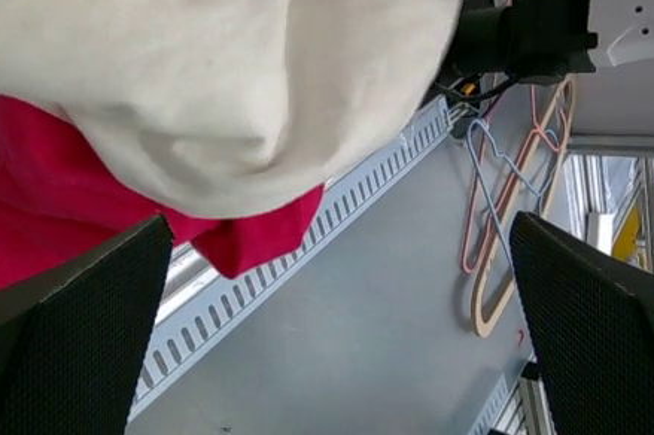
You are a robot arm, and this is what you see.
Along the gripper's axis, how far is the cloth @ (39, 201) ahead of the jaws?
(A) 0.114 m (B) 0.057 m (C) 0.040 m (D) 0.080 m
C
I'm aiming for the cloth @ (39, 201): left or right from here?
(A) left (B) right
A
